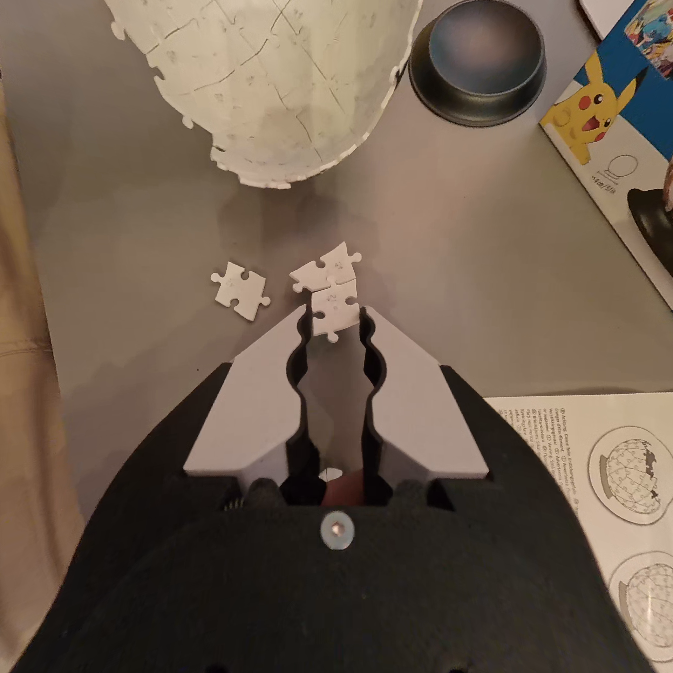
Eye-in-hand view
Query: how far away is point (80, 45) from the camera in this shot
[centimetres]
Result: Approximately 20.2 centimetres
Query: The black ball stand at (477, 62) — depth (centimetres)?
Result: Approximately 17.9 centimetres
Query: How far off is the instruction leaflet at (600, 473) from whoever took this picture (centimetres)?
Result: Approximately 15.8 centimetres
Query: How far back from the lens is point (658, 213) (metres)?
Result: Approximately 0.152 metres
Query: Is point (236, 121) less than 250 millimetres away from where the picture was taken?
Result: Yes
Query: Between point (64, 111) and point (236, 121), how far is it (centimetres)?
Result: Approximately 13.4 centimetres
